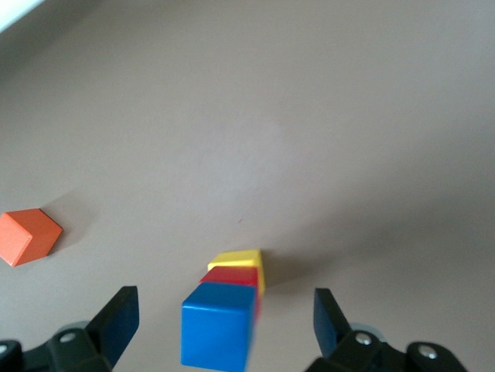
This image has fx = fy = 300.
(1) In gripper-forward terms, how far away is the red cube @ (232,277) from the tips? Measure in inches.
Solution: 5 in in the pointing direction.
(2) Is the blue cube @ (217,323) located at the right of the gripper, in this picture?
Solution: No
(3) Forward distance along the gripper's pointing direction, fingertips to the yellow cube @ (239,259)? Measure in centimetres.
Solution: Roughly 16 cm.
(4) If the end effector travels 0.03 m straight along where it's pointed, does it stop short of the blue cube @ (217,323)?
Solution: Yes
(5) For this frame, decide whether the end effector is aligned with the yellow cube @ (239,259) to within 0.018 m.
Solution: No
